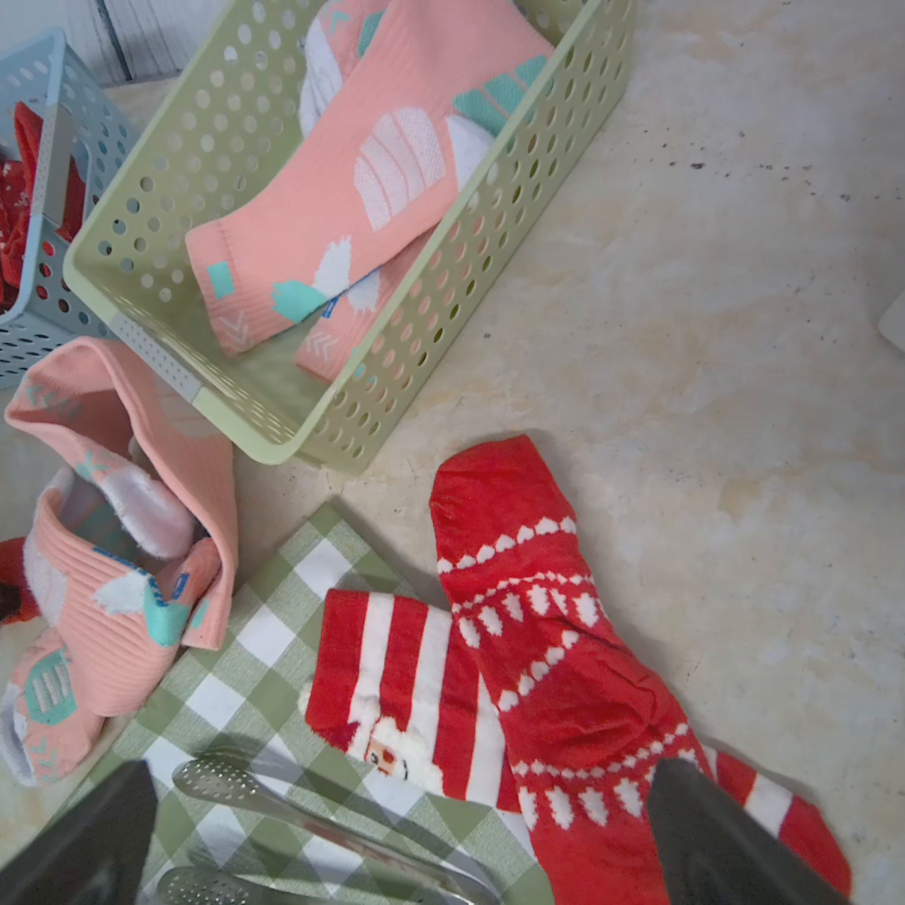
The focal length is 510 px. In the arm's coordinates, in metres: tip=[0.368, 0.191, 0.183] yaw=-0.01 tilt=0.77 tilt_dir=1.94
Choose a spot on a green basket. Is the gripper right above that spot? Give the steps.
Green basket: pixel (222, 136)
Going straight down, the gripper lands at: (516, 683)
Gap right in the picture ~ -0.167 m
Gap up in the picture ~ 0.299 m
Picture right, in the arm's axes = (cos(yaw), sin(yaw)) = (cos(-0.01), sin(-0.01)) = (1.000, -0.010)
Picture up, in the arm's axes = (-sin(yaw), cos(yaw)) = (0.010, 1.000)
Move = gap right * picture right + gap up * picture up = -0.167 * (1.000, -0.010) + 0.299 * (0.010, 1.000) = (-0.164, 0.301) m
Target = tip + move = (0.368, 0.191) + (-0.164, 0.301) = (0.204, 0.492) m
Length of the move = sqrt((-0.164)**2 + 0.301**2) = 0.343 m
Lined up (within 0.02 m)? 0.343 >= 0.02, so no
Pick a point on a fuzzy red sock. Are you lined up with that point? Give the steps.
Fuzzy red sock: pixel (593, 718)
Going straight down, the gripper lands at: (516, 683)
Gap right in the picture ~ 0.032 m
Gap up in the picture ~ -0.013 m
Picture right, in the arm's axes = (cos(yaw), sin(yaw)) = (cos(-0.01), sin(-0.01)) = (1.000, -0.010)
Picture up, in the arm's axes = (-sin(yaw), cos(yaw)) = (0.010, 1.000)
Move = gap right * picture right + gap up * picture up = 0.032 * (1.000, -0.010) + (-0.013) * (0.010, 1.000) = (0.032, -0.013) m
Target = tip + move = (0.368, 0.191) + (0.032, -0.013) = (0.400, 0.178) m
Length of the move = sqrt(0.032**2 + (-0.013)**2) = 0.035 m
Lined up (within 0.02 m)? 0.035 >= 0.02, so no
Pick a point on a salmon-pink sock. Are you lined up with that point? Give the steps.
Salmon-pink sock: pixel (452, 61)
Going straight down, the gripper lands at: (516, 683)
Gap right in the picture ~ -0.012 m
Gap up in the picture ~ 0.271 m
Picture right, in the arm's axes = (cos(yaw), sin(yaw)) = (cos(-0.01), sin(-0.01)) = (1.000, -0.010)
Picture up, in the arm's axes = (-sin(yaw), cos(yaw)) = (0.010, 1.000)
Move = gap right * picture right + gap up * picture up = -0.012 * (1.000, -0.010) + 0.271 * (0.010, 1.000) = (-0.009, 0.271) m
Target = tip + move = (0.368, 0.191) + (-0.009, 0.271) = (0.359, 0.462) m
Length of the move = sqrt((-0.009)**2 + 0.271**2) = 0.271 m
Lined up (within 0.02 m)? 0.271 >= 0.02, so no
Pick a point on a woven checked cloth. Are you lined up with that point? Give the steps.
Woven checked cloth: pixel (222, 705)
Going straight down, the gripper lands at: (516, 683)
Gap right in the picture ~ -0.164 m
Gap up in the picture ~ -0.020 m
Picture right, in the arm's axes = (cos(yaw), sin(yaw)) = (cos(-0.01), sin(-0.01)) = (1.000, -0.010)
Picture up, in the arm's axes = (-sin(yaw), cos(yaw)) = (0.010, 1.000)
Move = gap right * picture right + gap up * picture up = -0.164 * (1.000, -0.010) + (-0.020) * (0.010, 1.000) = (-0.164, -0.018) m
Target = tip + move = (0.368, 0.191) + (-0.164, -0.018) = (0.204, 0.173) m
Length of the move = sqrt((-0.164)**2 + (-0.018)**2) = 0.165 m
Lined up (within 0.02 m)? 0.165 >= 0.02, so no
